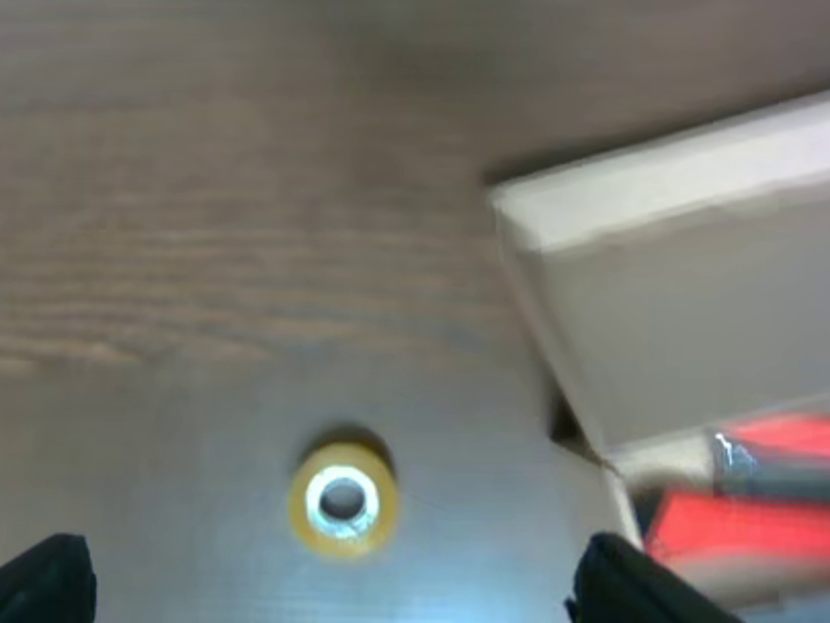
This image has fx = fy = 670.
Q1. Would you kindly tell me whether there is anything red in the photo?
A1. Yes, there is something red in the photo.

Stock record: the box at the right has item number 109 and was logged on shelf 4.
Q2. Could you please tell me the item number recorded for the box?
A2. Item number 109.

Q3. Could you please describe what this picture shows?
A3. A blurry view from above shows a small yellowish ring-shaped roll on a brown wood-grained surface, beside an open pale box with red and dark items in it, with two dark gripper tips at the bottom edge.

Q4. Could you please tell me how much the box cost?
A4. The photo can't tell me that.

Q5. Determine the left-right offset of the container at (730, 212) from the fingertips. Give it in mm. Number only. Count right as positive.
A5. +208

